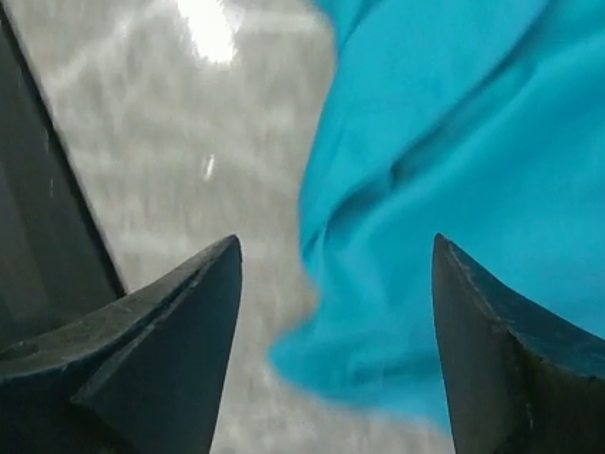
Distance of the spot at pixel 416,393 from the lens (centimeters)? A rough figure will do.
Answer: The spot at pixel 416,393 sits about 32 cm away.
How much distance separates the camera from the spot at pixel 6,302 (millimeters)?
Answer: It's roughly 346 mm from the lens.
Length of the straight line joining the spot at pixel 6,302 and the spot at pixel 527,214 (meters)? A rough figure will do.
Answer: It comes to 0.30 m.
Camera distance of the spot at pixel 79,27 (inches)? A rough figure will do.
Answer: Approximately 12 in.
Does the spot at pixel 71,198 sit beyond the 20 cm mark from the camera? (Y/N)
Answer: Y
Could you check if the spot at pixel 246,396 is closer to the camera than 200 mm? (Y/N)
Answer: N
